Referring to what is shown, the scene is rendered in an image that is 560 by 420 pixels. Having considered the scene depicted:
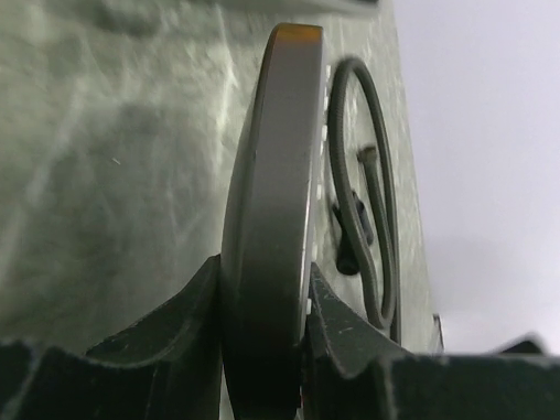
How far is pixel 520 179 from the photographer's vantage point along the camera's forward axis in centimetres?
79.2

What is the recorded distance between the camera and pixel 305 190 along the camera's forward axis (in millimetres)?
85

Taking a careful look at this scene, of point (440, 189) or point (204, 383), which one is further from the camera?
point (440, 189)

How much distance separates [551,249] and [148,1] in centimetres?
83.6

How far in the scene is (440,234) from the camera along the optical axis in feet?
2.86

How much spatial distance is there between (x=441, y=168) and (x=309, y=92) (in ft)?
2.69

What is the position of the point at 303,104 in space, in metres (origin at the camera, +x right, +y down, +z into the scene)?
(0.005, -0.022, 0.092)

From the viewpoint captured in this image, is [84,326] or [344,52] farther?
[344,52]

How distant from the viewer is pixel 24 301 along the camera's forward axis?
13.3 cm

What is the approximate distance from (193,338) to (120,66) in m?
0.14

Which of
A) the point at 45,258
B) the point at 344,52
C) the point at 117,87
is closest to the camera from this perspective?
the point at 45,258

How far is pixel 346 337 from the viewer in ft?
0.27

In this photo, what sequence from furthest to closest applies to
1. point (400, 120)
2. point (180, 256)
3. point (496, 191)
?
point (496, 191) → point (400, 120) → point (180, 256)

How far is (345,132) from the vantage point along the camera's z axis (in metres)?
0.45

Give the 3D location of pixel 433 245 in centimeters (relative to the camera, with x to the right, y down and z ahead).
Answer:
(31.6, 7.3, 88.1)

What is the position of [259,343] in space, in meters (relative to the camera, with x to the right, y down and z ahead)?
(-0.004, 0.026, 0.085)

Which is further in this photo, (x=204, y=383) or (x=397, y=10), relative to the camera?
(x=397, y=10)

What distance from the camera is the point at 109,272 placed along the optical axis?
0.537 feet

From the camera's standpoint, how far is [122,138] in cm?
17.7

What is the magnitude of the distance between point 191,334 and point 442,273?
883mm

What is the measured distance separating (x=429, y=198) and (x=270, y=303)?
0.84 m

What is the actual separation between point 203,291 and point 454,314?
0.89 m

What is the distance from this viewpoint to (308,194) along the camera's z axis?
8.5cm
